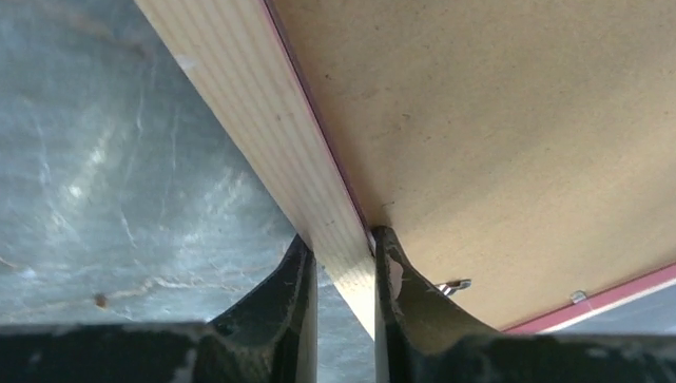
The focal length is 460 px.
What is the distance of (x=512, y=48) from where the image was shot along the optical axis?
0.352ft

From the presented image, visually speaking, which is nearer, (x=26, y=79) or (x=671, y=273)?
(x=26, y=79)

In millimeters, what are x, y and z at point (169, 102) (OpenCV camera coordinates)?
(-35, -19, 96)

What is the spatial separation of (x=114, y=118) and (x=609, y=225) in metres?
0.20

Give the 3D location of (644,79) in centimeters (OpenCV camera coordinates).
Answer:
(9.0, -3.3, 12.9)

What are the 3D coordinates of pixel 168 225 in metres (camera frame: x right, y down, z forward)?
(-0.047, 0.009, 0.128)

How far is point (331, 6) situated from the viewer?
0.09m

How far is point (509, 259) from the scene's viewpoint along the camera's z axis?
0.20 m

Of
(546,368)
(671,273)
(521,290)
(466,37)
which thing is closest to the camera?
(546,368)

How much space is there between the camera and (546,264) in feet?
0.72

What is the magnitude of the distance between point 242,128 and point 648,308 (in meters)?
0.42

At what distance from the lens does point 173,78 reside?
0.299 feet

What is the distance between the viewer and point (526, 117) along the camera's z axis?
0.425ft

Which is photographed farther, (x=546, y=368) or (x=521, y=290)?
(x=521, y=290)

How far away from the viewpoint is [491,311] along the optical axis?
9.97 inches

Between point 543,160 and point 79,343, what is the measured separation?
0.481 ft

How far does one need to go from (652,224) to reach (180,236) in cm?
21.6

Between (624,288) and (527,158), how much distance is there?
19.2 cm

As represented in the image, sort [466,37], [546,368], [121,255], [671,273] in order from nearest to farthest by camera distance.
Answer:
1. [546,368]
2. [466,37]
3. [121,255]
4. [671,273]

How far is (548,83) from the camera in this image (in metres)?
0.12

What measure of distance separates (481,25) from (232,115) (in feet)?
0.19

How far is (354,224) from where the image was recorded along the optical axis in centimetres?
13.8

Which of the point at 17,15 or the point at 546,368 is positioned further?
the point at 17,15
